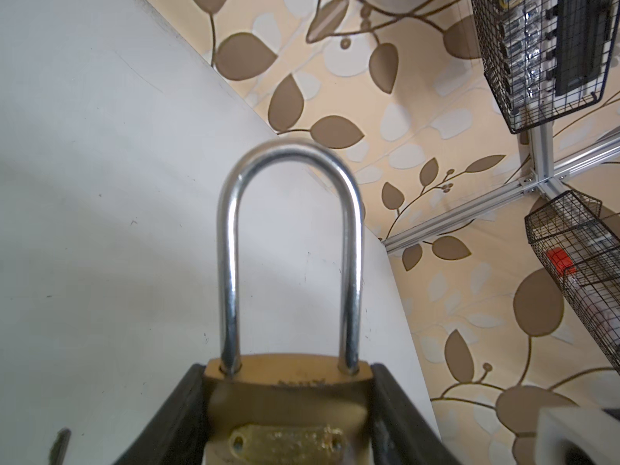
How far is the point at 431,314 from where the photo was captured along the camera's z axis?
726mm

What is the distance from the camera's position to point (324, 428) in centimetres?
7.4

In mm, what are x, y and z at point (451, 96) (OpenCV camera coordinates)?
(269, -245, 526)

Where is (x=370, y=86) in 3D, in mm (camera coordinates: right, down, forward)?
(110, -253, 492)

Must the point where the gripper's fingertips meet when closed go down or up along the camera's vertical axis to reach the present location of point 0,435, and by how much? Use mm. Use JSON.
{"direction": "down", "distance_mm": 36}

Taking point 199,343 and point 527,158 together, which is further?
point 527,158

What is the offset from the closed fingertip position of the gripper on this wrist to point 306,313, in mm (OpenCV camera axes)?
(3, 48, 248)

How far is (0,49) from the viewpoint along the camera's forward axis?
0.543 ft

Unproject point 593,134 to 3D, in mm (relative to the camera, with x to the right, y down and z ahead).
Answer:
(624, -203, 632)

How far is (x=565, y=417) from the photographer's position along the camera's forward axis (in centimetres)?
10.5

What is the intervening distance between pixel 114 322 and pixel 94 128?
15.0 cm

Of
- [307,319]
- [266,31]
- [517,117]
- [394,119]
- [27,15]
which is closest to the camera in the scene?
[27,15]

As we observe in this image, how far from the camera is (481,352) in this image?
0.63m

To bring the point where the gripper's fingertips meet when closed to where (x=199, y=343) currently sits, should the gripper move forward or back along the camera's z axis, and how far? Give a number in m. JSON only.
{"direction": "forward", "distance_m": 0.110}

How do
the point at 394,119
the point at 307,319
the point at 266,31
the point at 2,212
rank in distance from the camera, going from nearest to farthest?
the point at 2,212 → the point at 307,319 → the point at 266,31 → the point at 394,119

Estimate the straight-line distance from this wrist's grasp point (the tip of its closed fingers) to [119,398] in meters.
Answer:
0.13

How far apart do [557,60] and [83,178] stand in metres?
0.50

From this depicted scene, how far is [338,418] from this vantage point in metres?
0.08

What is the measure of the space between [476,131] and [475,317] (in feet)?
1.33

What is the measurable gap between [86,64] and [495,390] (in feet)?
2.75

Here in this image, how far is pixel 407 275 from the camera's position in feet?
2.67

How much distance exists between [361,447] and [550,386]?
0.68 m

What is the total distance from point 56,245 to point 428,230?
2.718 feet

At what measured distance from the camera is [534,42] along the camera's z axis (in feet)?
1.03

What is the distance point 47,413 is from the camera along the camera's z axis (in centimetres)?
12.1

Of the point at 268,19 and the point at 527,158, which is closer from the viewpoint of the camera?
the point at 268,19

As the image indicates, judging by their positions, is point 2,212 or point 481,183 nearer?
point 2,212
